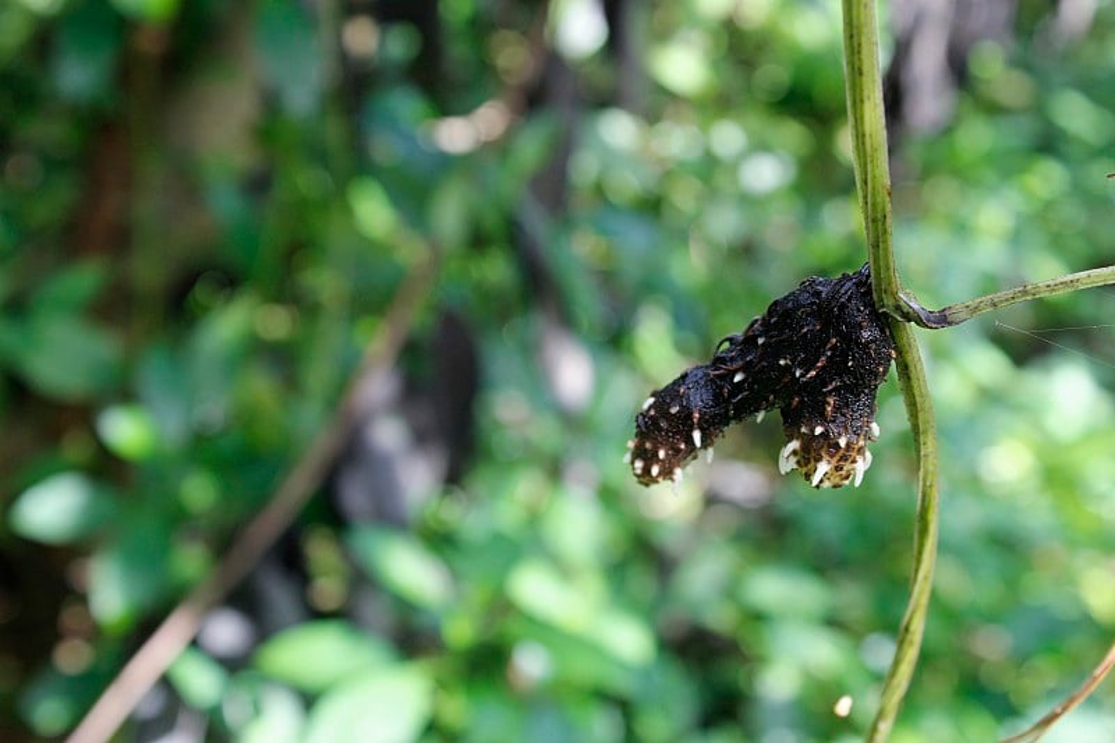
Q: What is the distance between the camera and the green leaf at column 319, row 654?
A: approximately 97.3 cm
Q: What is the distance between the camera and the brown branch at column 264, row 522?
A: approximately 105.9 cm
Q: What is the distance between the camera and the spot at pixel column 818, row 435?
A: approximately 58.5 cm
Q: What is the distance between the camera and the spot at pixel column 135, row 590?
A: approximately 102.3 cm
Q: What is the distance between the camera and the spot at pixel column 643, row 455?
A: approximately 60.6 cm
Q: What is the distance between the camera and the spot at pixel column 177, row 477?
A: approximately 106.9 cm
